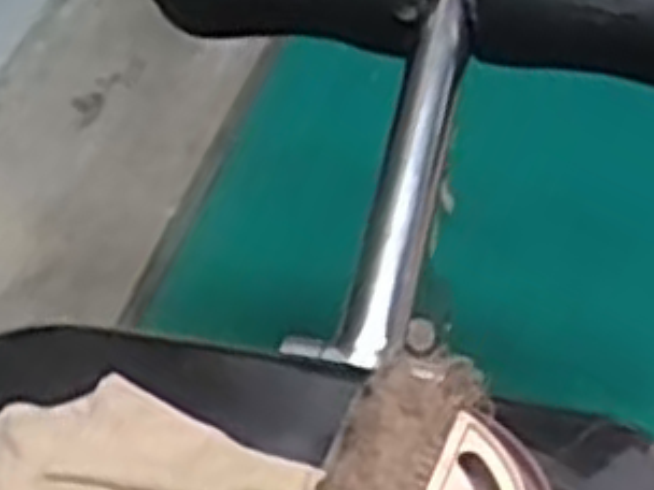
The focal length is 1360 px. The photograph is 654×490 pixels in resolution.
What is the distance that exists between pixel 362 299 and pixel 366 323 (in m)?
0.039

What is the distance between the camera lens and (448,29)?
1085mm

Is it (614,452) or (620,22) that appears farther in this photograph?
(620,22)

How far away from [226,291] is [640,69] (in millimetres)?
580

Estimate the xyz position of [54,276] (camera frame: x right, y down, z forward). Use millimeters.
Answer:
(-316, 37, 1633)

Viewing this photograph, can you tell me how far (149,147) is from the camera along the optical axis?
1781mm

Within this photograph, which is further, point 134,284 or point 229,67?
point 229,67

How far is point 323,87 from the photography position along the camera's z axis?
59.61 inches

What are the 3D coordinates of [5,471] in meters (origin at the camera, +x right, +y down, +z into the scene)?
(-0.170, 0.121, 0.741)

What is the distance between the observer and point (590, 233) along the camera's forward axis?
1579 millimetres

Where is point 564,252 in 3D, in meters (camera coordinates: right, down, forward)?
(0.279, 0.008, 1.581)

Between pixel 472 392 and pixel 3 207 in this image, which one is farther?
pixel 3 207

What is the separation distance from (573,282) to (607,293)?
54 millimetres

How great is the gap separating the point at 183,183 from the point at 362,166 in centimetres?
29.9

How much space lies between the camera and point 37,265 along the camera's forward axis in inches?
64.82

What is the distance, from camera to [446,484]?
70.1 cm

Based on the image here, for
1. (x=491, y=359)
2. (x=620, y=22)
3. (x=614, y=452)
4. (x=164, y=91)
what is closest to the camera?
(x=614, y=452)

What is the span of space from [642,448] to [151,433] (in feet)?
0.973

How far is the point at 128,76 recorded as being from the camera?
182.7cm

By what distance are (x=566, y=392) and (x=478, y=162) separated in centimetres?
37.2

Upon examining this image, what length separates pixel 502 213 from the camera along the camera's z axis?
1.533 meters

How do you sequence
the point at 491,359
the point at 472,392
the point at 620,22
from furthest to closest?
the point at 491,359
the point at 620,22
the point at 472,392

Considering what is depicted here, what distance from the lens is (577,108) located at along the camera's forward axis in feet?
4.819
